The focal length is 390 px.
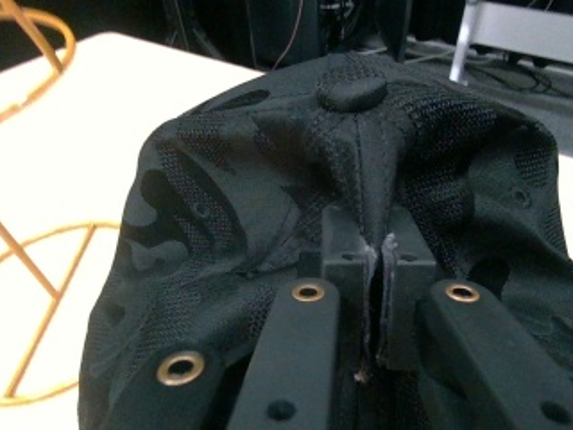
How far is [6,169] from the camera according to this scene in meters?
0.448

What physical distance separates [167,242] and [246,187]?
1.42 inches

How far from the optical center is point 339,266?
3.18 inches

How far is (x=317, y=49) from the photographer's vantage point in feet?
5.349

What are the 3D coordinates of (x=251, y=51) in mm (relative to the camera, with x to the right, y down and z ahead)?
(-140, -680, 1631)

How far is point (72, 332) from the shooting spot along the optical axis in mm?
299

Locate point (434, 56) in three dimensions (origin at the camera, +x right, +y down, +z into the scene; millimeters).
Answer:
(747, -801, 1896)

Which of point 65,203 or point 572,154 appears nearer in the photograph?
point 65,203

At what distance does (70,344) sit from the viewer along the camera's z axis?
0.957 ft

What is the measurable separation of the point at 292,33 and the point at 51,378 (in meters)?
1.602

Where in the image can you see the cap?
(339, 171)

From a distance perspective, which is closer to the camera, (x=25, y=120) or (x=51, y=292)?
(x=51, y=292)

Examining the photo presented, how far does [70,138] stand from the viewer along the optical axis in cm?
48.3

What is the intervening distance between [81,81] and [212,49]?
1.141 metres

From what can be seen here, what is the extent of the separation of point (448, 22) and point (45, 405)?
2.240m

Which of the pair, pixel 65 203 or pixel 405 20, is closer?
pixel 65 203

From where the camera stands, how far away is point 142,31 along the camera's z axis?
1639 mm

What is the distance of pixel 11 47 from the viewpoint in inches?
50.58

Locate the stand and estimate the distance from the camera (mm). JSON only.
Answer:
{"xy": [8, 269], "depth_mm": 346}
